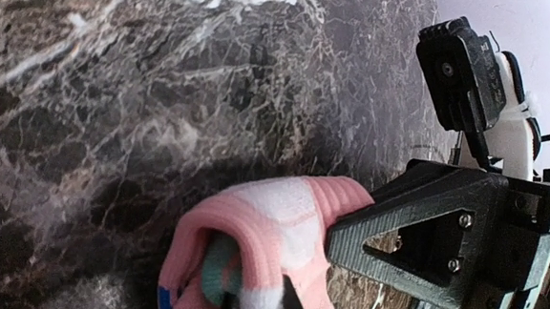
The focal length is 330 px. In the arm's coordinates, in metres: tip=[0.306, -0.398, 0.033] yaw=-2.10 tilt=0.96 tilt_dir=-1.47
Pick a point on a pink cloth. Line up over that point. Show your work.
Pink cloth: at (277, 218)
Where the gripper would land: (219, 273)
Gap right in the picture: about 0.002 m
Gap up in the picture: about 0.023 m
Picture right, in the arm's axes = (cos(yaw), sin(yaw)) = (cos(-2.10), sin(-2.10)) = (-0.505, -0.863)
Picture up, in the arm's axes = (-sin(yaw), cos(yaw)) = (0.863, -0.505)
Move = gap right * picture right + gap up * picture up = 0.002 * (-0.505, -0.863) + 0.023 * (0.863, -0.505) = (0.019, -0.013) m
New position = tip + move = (0.306, -0.398) + (0.019, -0.013) = (0.325, -0.411) m
Distance to move = sqrt(0.019^2 + (-0.013)^2) = 0.023 m
Already lined up (within 0.02 m)? 0.023 >= 0.02, so no
